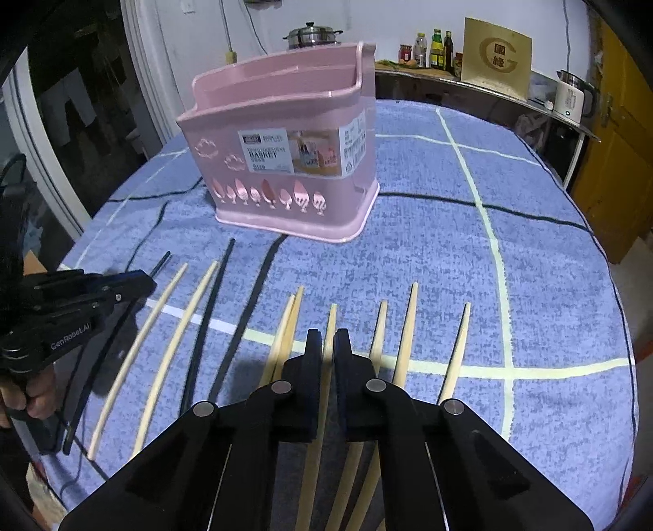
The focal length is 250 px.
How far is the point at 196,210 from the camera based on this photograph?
238 millimetres

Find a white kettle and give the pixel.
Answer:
(571, 96)

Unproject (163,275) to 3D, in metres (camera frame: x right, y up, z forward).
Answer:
(-0.142, -0.001, 0.189)

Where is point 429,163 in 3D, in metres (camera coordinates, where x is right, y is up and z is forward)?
(0.121, 0.128, 0.251)

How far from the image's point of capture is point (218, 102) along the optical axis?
17.0cm

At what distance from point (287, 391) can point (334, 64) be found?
0.740 feet

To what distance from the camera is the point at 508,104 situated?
81.6 cm

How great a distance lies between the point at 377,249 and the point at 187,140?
175mm

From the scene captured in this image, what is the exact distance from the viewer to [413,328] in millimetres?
137

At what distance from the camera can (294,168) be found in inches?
6.00

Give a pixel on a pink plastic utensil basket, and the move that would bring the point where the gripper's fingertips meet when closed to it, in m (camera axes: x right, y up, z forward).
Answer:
[286,143], offset (-0.025, 0.117, 0.010)

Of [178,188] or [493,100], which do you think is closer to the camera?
[178,188]

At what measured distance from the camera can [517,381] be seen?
0.344 feet

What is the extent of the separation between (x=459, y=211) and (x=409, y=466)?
20.7cm

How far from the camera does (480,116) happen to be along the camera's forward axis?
0.969m

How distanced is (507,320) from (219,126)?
0.232 metres

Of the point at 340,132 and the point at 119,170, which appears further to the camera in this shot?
the point at 119,170

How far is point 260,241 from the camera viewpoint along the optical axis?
0.641ft

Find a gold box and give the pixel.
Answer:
(498, 57)

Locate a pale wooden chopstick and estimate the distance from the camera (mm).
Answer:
(331, 319), 149 mm

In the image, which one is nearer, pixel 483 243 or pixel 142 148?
pixel 483 243
